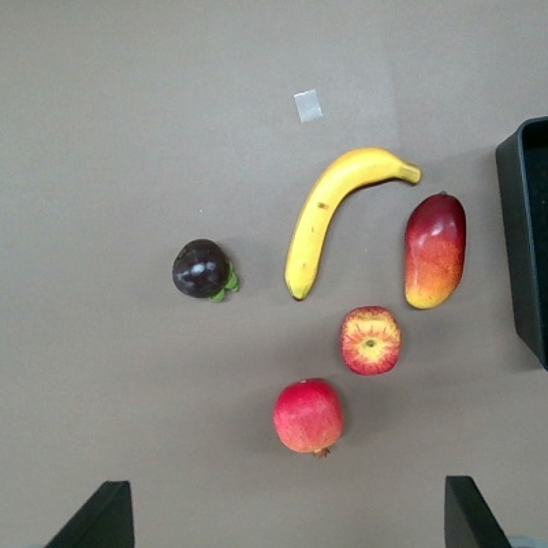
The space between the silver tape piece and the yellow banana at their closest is 54 millimetres.
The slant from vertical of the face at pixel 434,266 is 77°.
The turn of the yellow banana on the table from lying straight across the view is 47°.
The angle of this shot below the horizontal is 81°.
